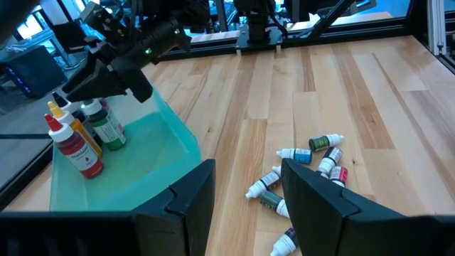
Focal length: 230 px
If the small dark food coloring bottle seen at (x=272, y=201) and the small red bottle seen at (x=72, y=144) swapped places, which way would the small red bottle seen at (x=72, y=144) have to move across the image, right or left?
right
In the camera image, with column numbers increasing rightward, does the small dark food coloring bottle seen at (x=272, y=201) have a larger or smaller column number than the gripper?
larger
